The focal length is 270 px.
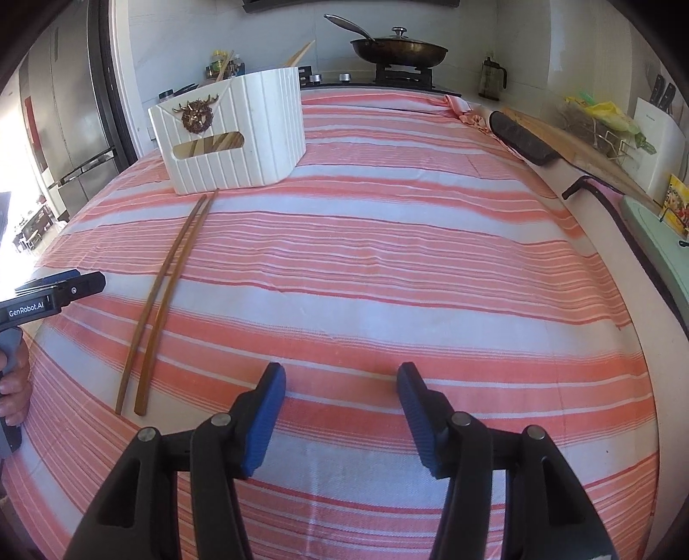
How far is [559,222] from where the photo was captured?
0.193 metres

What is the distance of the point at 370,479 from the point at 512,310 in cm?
12.8

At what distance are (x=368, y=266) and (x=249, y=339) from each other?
8.8 centimetres

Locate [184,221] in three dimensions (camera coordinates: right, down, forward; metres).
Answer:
(-0.155, -0.076, 0.224)

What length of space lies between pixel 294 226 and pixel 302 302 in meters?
0.079

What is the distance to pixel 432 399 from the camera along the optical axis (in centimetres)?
8.4

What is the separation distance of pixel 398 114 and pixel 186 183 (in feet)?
1.544

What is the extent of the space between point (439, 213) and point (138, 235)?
305 millimetres

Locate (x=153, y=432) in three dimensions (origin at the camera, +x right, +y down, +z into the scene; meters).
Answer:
(-0.060, 0.043, 0.061)

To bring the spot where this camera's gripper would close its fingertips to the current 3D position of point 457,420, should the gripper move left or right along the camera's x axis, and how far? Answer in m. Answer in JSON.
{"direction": "right", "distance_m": 0.035}

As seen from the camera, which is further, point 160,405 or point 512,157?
point 512,157

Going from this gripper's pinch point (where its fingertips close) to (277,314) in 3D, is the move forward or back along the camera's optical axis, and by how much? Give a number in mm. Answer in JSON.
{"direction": "forward", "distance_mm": 20}

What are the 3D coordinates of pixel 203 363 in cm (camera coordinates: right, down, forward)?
(-7.6, 3.6, 12.9)

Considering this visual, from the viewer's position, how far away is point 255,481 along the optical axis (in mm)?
91

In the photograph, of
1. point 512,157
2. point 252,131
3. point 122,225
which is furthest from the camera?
point 512,157

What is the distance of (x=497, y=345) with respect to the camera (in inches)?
5.02

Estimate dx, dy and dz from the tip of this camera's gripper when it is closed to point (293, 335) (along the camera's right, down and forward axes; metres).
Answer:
(-0.026, -0.016, 0.011)

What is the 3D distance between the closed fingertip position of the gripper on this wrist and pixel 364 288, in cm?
5.4

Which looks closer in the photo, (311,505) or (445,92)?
(311,505)

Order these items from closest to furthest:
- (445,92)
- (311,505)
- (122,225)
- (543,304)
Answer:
(311,505)
(543,304)
(122,225)
(445,92)

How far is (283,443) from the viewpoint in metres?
0.103

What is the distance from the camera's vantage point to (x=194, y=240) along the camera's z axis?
0.654 ft

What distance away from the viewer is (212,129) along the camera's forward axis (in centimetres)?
20.3

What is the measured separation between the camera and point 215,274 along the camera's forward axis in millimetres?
173

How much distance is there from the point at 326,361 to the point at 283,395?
29 mm

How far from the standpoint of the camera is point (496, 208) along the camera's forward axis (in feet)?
0.698

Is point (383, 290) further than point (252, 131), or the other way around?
point (252, 131)
